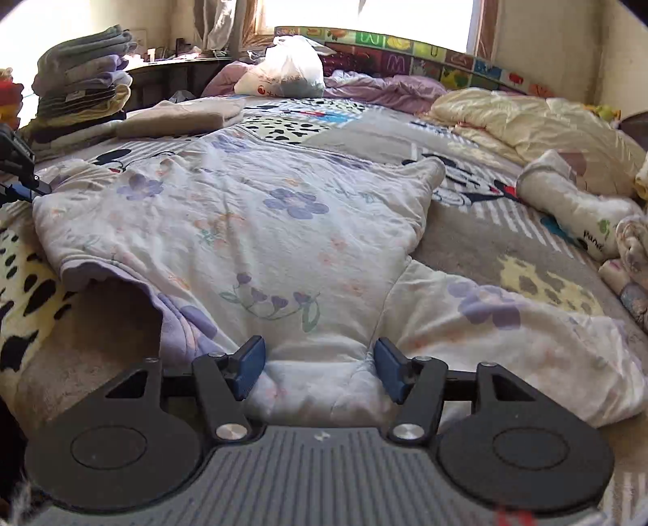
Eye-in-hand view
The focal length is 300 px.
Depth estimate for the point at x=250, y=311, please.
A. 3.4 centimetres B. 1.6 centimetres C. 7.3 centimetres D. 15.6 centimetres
D. 15.6 centimetres
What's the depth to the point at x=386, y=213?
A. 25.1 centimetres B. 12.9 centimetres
A. 25.1 centimetres
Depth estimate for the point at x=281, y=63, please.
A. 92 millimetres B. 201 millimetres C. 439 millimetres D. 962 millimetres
D. 962 millimetres
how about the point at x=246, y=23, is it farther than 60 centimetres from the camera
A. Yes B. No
A. Yes
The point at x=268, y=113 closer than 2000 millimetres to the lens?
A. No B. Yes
B. Yes
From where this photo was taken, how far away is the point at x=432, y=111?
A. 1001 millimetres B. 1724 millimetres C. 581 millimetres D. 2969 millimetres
A. 1001 millimetres
